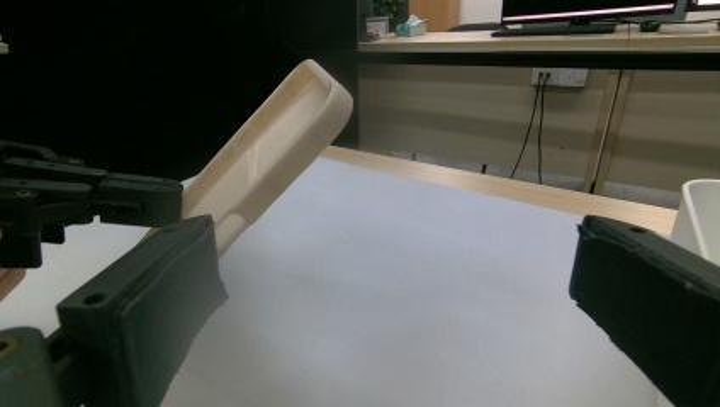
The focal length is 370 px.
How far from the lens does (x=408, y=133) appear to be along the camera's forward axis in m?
1.726

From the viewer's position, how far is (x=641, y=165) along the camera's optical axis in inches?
50.10

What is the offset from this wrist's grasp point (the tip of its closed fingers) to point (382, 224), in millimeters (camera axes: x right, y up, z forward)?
(16, -17, 282)

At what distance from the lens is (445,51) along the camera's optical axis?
1.111m

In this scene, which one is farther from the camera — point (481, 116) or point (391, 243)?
point (481, 116)

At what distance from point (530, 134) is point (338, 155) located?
104.5cm

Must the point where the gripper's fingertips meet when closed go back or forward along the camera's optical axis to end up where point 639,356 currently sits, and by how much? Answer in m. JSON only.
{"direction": "back", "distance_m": 0.036}

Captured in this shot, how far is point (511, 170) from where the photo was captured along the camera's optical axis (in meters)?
1.520

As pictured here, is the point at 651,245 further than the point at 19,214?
No

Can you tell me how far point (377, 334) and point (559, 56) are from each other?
98.1cm

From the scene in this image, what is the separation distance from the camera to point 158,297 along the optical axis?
0.219 feet

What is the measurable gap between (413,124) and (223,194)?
1.570m

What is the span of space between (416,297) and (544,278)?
10.6cm

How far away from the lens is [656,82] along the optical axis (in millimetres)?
1160

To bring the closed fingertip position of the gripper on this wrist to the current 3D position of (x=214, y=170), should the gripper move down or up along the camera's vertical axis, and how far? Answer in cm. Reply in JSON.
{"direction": "up", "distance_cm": 2.5}

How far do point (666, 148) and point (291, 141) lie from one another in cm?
150.9

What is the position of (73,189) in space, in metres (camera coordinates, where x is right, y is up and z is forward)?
(-0.145, 0.007, 0.186)

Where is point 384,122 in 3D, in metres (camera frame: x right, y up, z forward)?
(0.122, 0.382, 1.774)

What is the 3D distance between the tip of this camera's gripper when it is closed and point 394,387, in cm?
15.7

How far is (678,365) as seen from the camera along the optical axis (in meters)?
0.068

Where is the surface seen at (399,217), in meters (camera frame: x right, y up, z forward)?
(0.044, -0.017, 0.403)

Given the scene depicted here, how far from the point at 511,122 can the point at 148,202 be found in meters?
1.458

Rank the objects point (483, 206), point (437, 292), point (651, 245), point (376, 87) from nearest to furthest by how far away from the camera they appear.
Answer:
point (651, 245) → point (437, 292) → point (483, 206) → point (376, 87)

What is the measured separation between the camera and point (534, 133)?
1.405 metres

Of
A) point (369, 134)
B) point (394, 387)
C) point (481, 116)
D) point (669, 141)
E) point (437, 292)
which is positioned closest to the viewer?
point (394, 387)

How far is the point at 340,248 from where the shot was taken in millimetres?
363

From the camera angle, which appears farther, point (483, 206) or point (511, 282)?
point (483, 206)
